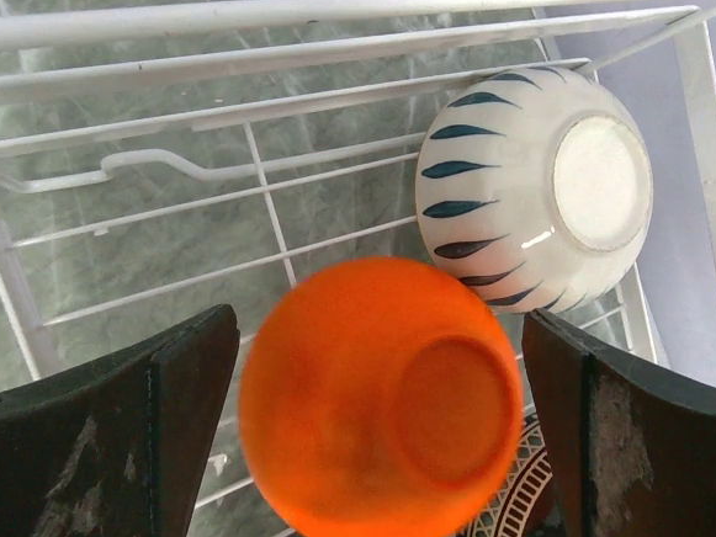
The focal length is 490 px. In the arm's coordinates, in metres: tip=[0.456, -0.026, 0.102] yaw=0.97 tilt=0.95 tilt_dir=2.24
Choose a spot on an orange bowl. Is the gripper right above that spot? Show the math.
Orange bowl: at (417, 437)
Where the gripper would land: (312, 293)
Offset right in the picture ~ -0.003 m
Offset up in the picture ~ -0.029 m
Picture right, in the arm's axes = (cos(yaw), sin(yaw)) = (cos(0.97), sin(0.97)) = (0.565, 0.825)
Picture up, in the arm's axes = (-sin(yaw), cos(yaw)) = (-0.825, 0.565)
Move = offset right * picture right + offset up * picture up = -0.003 * (0.565, 0.825) + (-0.029) * (-0.825, 0.565) = (0.022, -0.019) m
Goal = tip + move = (0.456, -0.026) + (0.022, -0.019) = (0.478, -0.045) m
Distance to move = sqrt(0.022**2 + (-0.019)**2) = 0.029 m
Lined up (within 0.02 m)? 0.029 >= 0.02, so no
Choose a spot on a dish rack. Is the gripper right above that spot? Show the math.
Dish rack: at (679, 22)
Where the gripper would land: (312, 293)
Offset right in the picture ~ 0.127 m
Offset up in the picture ~ 0.115 m
Picture right, in the arm's axes = (cos(yaw), sin(yaw)) = (cos(0.97), sin(0.97)) = (0.565, 0.825)
Picture up, in the arm's axes = (-sin(yaw), cos(yaw)) = (-0.825, 0.565)
Move = offset right * picture right + offset up * picture up = 0.127 * (0.565, 0.825) + 0.115 * (-0.825, 0.565) = (-0.023, 0.170) m
Goal = tip + move = (0.456, -0.026) + (-0.023, 0.170) = (0.433, 0.144) m
Distance to move = sqrt((-0.023)**2 + 0.170**2) = 0.172 m
Lined up (within 0.02 m)? 0.172 >= 0.02, so no
